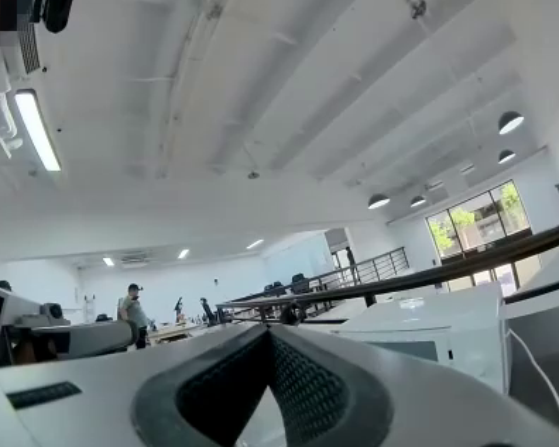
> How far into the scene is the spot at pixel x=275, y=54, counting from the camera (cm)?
227.8
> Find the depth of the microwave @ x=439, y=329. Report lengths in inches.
14.5
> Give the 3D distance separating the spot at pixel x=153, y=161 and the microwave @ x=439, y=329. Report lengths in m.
3.979
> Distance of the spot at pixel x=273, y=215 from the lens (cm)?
475.8
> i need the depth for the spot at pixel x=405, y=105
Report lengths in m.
3.796
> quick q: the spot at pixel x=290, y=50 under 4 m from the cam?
yes
